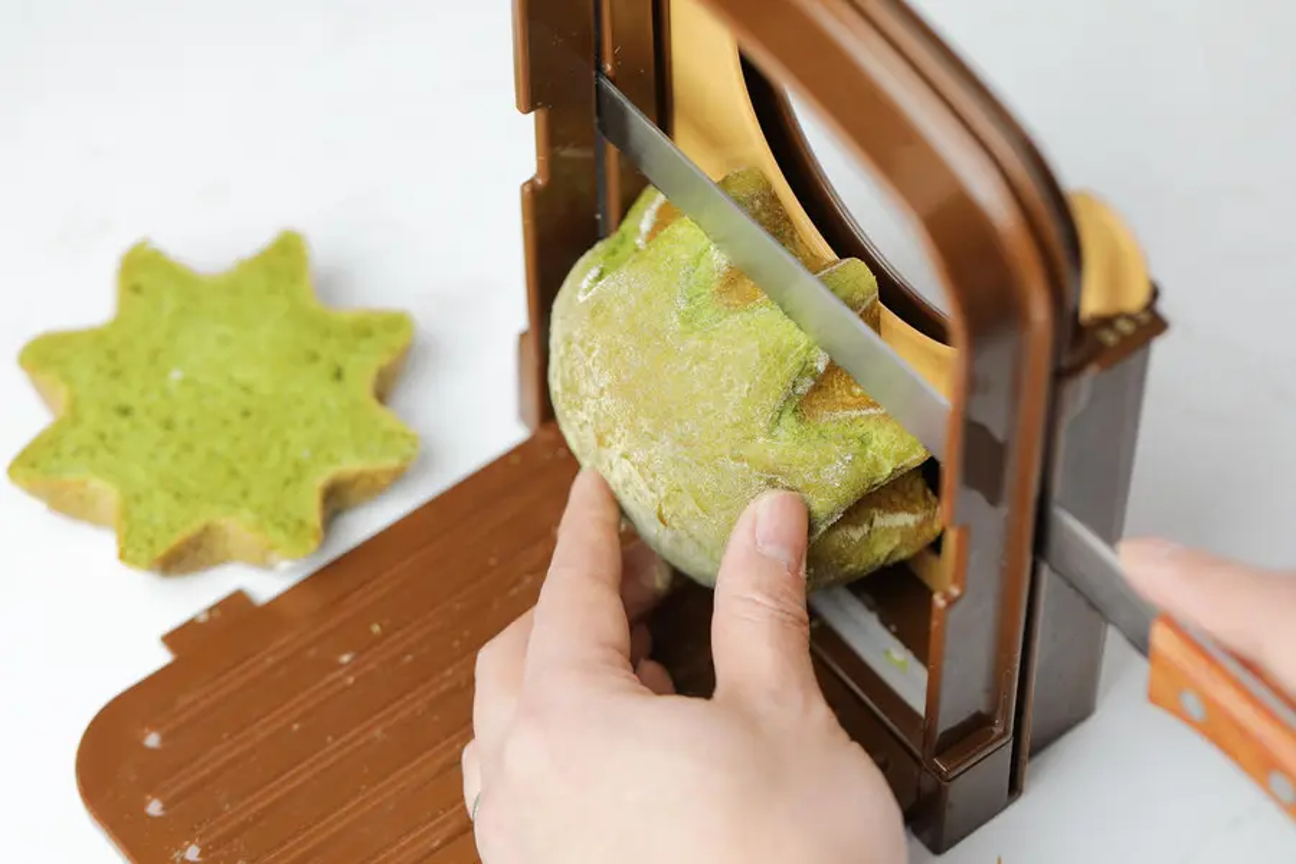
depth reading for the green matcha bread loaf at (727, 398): 69 centimetres.
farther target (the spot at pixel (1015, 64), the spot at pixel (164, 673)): The spot at pixel (1015, 64).
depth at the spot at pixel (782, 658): 66 centimetres.
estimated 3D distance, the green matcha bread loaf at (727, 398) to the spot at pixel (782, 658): 7 centimetres.
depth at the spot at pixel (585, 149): 73 centimetres.
